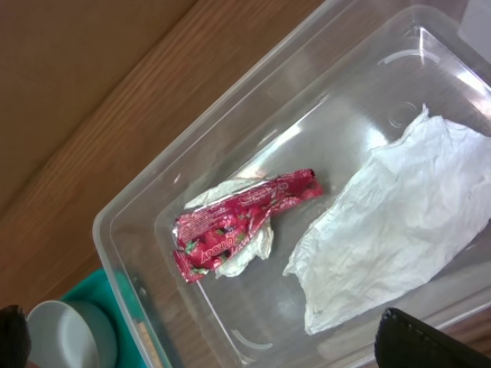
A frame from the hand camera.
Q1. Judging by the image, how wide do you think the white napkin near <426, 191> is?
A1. About 0.089 m

